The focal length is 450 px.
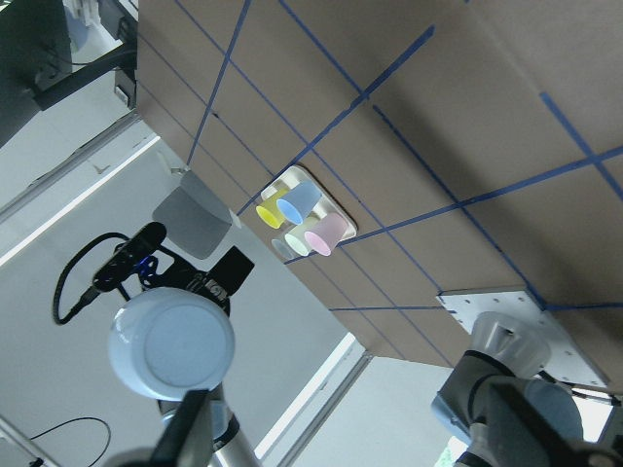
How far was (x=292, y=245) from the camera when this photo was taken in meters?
1.183

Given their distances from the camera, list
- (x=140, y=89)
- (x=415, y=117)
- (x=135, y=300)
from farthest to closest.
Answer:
1. (x=140, y=89)
2. (x=415, y=117)
3. (x=135, y=300)

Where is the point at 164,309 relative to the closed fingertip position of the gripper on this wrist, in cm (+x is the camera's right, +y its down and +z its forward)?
(-13.2, 0.4, 20.6)

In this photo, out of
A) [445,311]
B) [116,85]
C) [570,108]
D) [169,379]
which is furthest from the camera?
[116,85]

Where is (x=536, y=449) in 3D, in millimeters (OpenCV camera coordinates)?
(56, 54, 113)

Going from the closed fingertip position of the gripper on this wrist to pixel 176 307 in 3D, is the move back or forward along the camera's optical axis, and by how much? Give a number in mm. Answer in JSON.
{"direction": "forward", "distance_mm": 207}

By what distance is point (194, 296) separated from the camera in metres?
0.379

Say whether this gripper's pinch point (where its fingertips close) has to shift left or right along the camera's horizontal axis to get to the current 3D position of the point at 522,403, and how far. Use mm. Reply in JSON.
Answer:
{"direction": "right", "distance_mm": 48}

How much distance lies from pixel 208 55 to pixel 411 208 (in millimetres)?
528

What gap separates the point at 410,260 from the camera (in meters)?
0.995

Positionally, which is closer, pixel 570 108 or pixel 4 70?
pixel 570 108

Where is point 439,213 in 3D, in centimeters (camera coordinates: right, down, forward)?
(22.5, -3.6, 80.8)

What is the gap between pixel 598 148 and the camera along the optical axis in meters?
0.520

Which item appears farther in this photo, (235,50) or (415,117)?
(235,50)

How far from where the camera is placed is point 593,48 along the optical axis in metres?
0.448

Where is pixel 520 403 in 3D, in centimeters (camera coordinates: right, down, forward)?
(5.9, 4.9, 12.9)

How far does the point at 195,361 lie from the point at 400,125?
50.3 centimetres

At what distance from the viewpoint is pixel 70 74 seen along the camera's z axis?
1248 mm

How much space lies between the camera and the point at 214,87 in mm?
1029

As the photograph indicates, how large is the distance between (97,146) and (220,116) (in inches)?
23.36

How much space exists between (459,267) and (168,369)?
26.13 inches

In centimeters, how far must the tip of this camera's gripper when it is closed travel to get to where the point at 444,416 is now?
73.6

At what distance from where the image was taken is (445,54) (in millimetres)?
568

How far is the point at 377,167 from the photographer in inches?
32.87

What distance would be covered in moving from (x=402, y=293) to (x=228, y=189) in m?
0.657

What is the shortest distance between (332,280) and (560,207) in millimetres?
859

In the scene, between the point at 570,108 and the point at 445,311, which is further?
the point at 445,311
